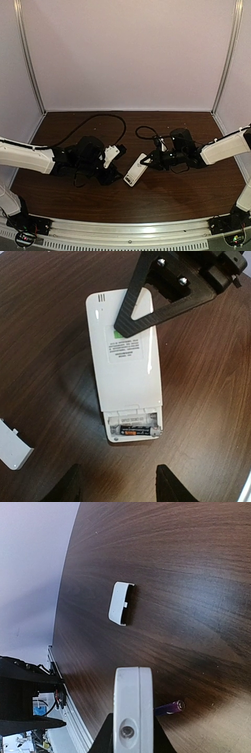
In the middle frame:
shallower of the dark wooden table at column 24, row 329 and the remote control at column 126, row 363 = remote control
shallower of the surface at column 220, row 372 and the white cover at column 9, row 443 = white cover at column 9, row 443
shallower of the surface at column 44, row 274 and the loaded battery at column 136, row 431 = loaded battery at column 136, row 431
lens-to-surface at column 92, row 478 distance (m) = 0.159
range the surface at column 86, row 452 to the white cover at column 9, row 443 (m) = 0.086
